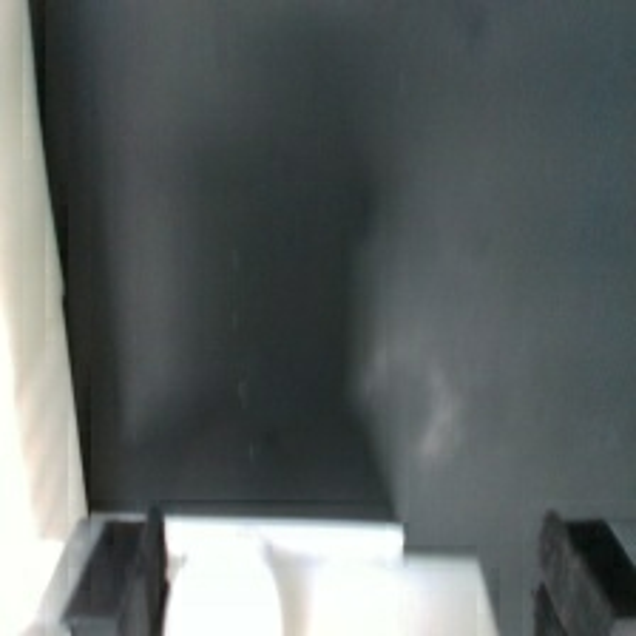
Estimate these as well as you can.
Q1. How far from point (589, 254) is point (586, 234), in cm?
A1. about 0.5 centimeters

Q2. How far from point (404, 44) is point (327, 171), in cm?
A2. about 2.9 centimeters

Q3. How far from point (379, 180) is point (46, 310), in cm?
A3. about 10.0 centimeters

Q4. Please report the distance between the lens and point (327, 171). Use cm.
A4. about 13.0 centimeters

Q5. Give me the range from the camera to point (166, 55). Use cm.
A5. about 11.9 centimeters

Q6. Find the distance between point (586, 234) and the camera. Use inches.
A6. about 5.6 inches

